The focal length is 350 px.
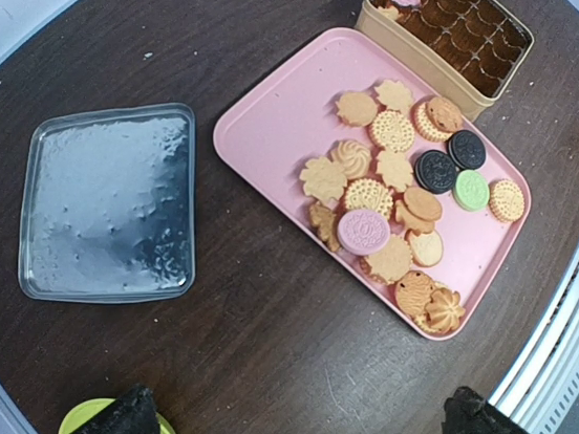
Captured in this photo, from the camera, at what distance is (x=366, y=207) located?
314mm

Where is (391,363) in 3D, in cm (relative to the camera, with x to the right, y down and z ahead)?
(9.5, 13.5, 29.9)

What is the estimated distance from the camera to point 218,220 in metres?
0.315

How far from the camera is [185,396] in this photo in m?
0.275

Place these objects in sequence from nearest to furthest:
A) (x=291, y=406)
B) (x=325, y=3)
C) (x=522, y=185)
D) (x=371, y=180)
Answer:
(x=291, y=406) < (x=371, y=180) < (x=522, y=185) < (x=325, y=3)

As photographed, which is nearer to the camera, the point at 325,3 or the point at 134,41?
the point at 134,41

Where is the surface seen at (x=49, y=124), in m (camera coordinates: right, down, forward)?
(-0.259, -0.102, 0.314)

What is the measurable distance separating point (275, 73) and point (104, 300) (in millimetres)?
274

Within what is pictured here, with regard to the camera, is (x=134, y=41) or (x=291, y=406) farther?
(x=134, y=41)

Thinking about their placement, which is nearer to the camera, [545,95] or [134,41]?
[134,41]

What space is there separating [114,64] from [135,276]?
0.239 meters

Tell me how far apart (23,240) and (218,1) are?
0.349 m

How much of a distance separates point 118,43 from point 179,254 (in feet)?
0.869

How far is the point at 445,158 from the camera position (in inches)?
13.29

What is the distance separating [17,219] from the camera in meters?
0.294

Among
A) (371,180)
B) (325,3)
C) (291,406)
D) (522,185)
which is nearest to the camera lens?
(291,406)

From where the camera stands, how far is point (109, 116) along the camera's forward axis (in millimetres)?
324

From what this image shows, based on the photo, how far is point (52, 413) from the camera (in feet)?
0.835

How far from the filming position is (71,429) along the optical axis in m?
0.215

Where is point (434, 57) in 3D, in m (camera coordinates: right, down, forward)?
(0.149, -0.166, 0.319)

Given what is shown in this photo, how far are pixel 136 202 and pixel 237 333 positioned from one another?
15.1 cm

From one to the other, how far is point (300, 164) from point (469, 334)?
0.241m

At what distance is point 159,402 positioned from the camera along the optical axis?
0.891 feet
